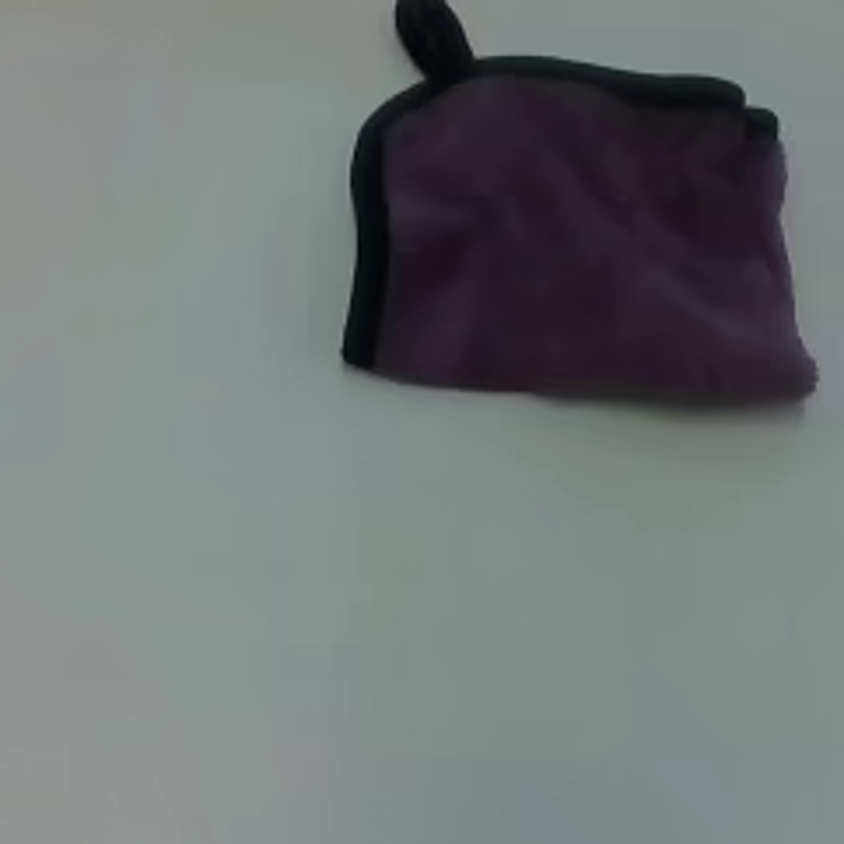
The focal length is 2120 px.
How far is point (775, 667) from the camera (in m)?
0.539
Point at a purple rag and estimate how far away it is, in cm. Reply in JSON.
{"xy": [579, 239], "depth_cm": 58.0}
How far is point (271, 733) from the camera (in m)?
0.513
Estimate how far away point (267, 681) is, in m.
0.520
